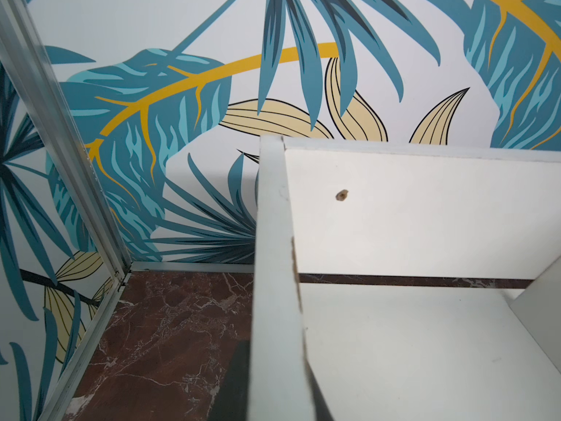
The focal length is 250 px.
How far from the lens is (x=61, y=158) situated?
0.339 m

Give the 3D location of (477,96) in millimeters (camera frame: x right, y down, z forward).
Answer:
(284, -155, 369)

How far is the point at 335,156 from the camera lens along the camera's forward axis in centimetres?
11.4

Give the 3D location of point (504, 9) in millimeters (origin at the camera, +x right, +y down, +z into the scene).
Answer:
(271, -229, 311)

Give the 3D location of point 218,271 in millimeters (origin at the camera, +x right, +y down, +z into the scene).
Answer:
(-130, 117, 499)

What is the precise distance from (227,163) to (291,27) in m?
0.196

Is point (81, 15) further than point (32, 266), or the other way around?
point (32, 266)

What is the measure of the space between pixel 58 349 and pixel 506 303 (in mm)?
563

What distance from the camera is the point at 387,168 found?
119 mm

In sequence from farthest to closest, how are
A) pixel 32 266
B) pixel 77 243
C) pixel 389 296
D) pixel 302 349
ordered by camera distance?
pixel 77 243, pixel 32 266, pixel 389 296, pixel 302 349

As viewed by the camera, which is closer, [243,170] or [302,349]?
[302,349]

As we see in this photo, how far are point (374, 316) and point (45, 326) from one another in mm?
452

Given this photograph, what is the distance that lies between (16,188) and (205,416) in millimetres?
369

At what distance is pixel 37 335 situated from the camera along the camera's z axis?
32.8cm

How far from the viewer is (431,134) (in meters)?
0.397

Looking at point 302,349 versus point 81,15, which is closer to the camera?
point 302,349

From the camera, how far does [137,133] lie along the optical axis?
1.179ft

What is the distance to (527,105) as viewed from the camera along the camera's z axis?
382 mm

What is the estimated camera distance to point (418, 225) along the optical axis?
0.141 m

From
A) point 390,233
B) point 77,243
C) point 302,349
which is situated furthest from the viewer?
point 77,243

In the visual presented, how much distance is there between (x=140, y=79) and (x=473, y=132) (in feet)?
1.640

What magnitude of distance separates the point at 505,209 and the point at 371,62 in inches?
10.49

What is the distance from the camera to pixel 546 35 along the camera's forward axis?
33.1 cm
